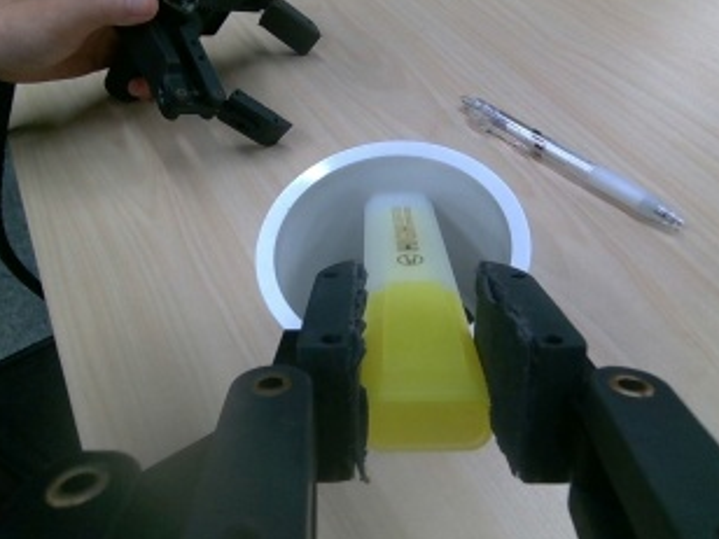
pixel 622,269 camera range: 247 mm
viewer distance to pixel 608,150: 290 mm
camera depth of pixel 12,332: 1167 mm
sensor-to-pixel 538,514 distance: 195 mm
